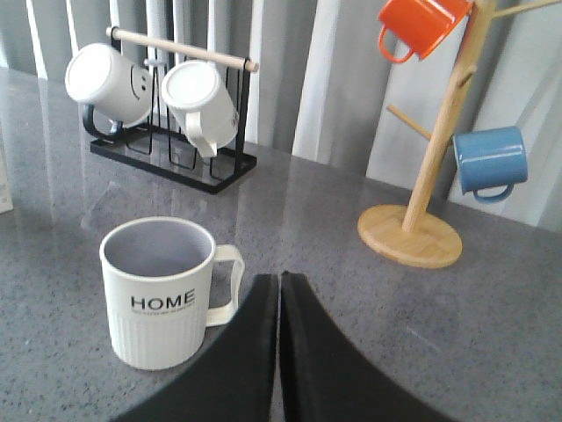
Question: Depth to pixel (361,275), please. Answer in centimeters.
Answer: 48.8 cm

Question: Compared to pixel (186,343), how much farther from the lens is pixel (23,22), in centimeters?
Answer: 57.1 cm

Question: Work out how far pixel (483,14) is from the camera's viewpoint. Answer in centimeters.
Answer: 43.3 cm

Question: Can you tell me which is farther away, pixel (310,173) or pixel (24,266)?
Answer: pixel (310,173)

